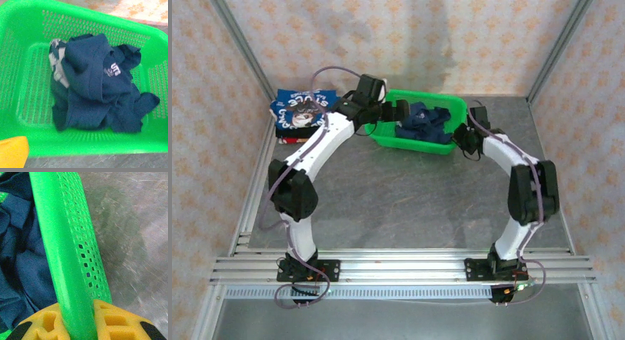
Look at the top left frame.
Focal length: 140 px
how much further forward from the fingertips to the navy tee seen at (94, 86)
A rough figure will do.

14 centimeters.

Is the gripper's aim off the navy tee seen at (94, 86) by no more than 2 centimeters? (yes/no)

No.

